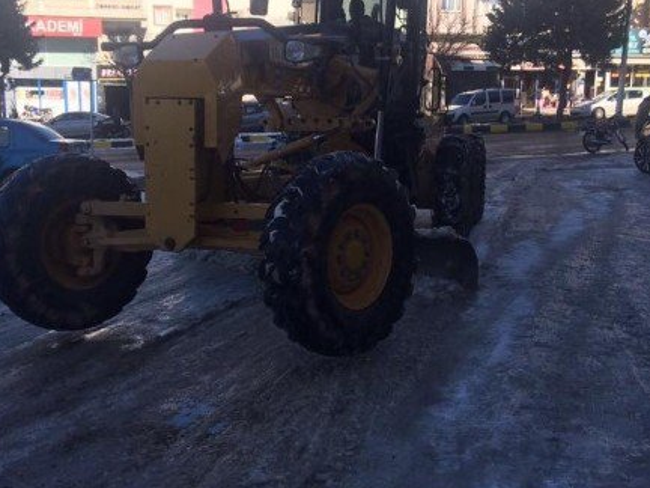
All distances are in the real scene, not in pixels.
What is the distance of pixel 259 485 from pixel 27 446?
1.32 meters

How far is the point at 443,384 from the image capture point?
5.59 m

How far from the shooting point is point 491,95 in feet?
131

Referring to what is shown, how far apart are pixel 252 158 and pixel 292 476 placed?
3.06 meters

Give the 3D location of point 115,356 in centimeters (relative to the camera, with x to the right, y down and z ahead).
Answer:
(-144, 77, 617)

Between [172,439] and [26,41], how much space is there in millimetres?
36961

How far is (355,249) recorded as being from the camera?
5901 mm

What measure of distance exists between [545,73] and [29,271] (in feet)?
134

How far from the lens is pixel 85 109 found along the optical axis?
1848 inches

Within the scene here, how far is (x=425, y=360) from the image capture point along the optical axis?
6.05 m

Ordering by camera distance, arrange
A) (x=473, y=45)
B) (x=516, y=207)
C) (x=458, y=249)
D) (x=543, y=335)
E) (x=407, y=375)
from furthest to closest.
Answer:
(x=473, y=45), (x=516, y=207), (x=458, y=249), (x=543, y=335), (x=407, y=375)

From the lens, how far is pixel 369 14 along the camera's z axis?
26.2 ft

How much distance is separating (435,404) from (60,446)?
210 centimetres

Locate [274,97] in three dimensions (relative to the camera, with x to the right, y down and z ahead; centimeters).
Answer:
(-37, -108, 668)

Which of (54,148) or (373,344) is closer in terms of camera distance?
(373,344)

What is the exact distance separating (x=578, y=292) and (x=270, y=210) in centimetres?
382

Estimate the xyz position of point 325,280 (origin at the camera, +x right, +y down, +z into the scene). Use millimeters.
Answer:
(4, 223, 5488)

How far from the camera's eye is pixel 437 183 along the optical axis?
983cm

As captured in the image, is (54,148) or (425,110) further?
(54,148)

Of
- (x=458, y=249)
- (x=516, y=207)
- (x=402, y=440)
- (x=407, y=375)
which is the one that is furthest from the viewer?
(x=516, y=207)

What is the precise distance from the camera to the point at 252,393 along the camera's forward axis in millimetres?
5416

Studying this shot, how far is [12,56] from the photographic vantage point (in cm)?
3803

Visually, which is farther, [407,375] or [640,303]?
[640,303]
